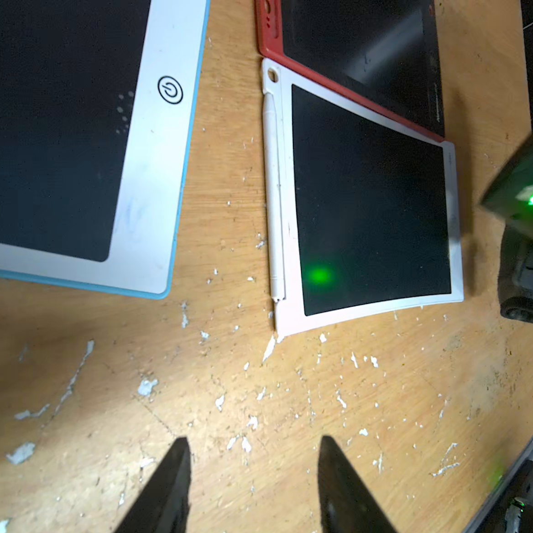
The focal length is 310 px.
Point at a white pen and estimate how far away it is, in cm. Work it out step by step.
Location: (269, 111)
Opposite edges: (268, 93), (278, 301)
Size in the image = √((278 − 268)² + (301 − 93)²) = 208 px
Actual size ≈ 12.0 cm
Depth = focal length × actual size / size in the image = 310 × 12.0 / 208 = 17.9 cm
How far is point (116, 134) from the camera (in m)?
0.14
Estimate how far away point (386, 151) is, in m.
0.26
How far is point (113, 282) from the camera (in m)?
0.14
